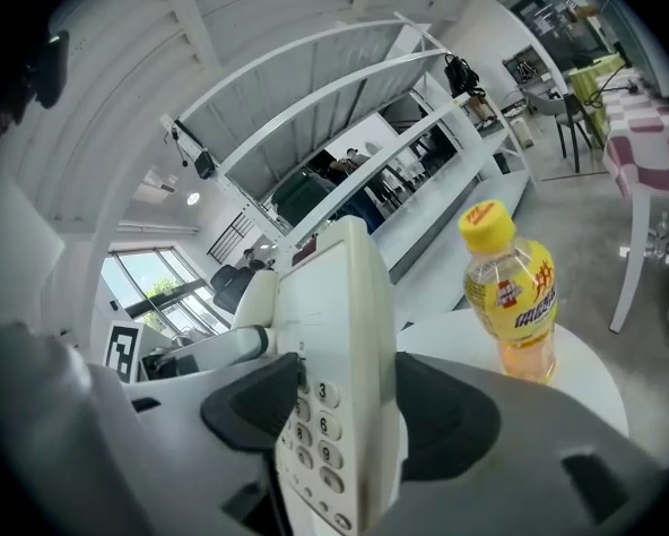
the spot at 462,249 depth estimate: 1.049 m
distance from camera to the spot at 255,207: 0.629 m
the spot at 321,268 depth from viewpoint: 0.119 m
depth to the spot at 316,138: 1.034 m
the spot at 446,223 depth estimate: 1.447 m
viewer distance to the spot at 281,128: 0.666 m
